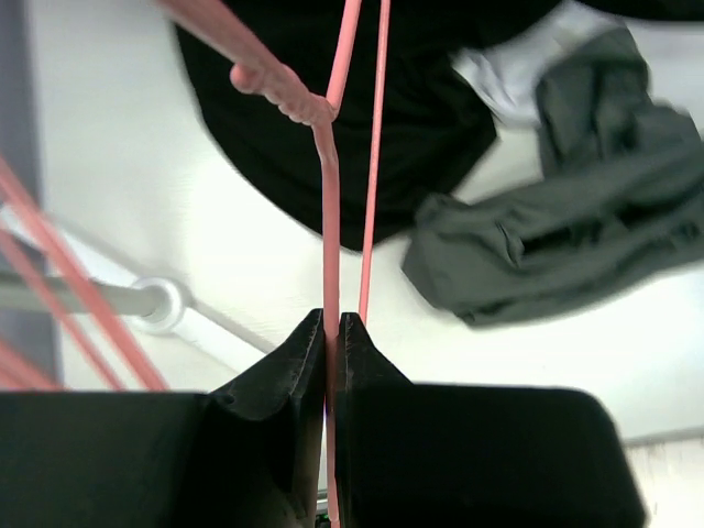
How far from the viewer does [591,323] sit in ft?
1.455

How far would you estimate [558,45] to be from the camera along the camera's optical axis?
1.518 ft

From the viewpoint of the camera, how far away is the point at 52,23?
0.471 m

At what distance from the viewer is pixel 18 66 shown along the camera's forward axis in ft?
1.530

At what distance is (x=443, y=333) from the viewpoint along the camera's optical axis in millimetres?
443

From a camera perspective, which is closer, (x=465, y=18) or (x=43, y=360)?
(x=465, y=18)

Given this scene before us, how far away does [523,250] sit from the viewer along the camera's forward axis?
0.393 meters

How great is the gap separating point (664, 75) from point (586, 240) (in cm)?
22.7

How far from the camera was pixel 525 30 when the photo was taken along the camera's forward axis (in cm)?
38.6

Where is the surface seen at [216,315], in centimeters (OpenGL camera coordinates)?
(-13.6, -4.6, -44.4)

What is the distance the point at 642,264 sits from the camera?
0.437m

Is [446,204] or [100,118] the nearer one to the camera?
[446,204]

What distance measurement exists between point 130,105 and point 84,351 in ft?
0.878

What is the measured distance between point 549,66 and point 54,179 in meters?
0.541

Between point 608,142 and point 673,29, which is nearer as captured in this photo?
point 608,142

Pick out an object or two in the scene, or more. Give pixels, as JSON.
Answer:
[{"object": "hanger", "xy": [330, 220]}]

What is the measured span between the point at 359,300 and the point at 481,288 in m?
0.122

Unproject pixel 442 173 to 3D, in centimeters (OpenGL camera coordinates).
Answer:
(9.6, 9.9, -43.5)
